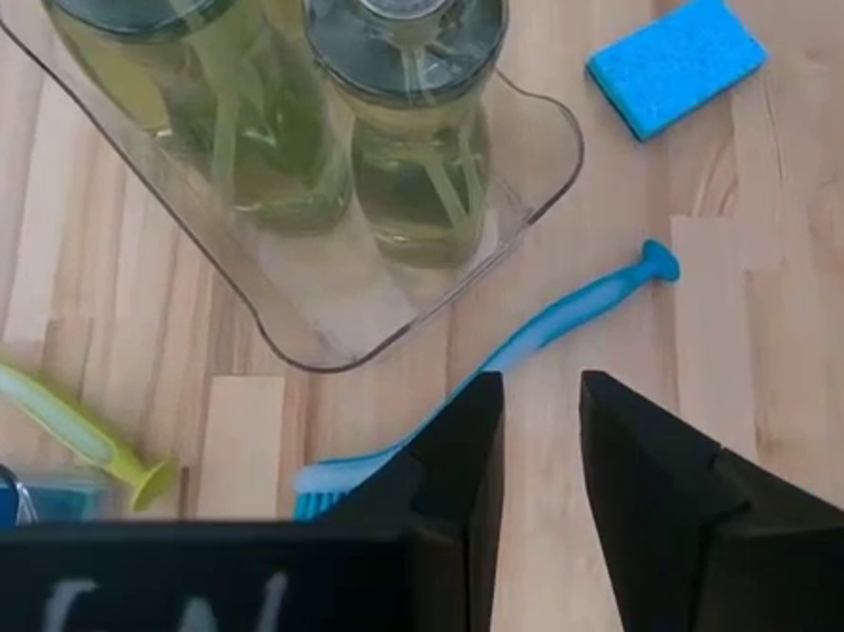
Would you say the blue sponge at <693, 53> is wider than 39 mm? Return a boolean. True
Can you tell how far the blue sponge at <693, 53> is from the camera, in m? Around 0.394 m.
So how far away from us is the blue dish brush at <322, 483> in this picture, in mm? It's about 316 mm away.
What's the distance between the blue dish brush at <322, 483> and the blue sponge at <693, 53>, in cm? ~34.4 cm
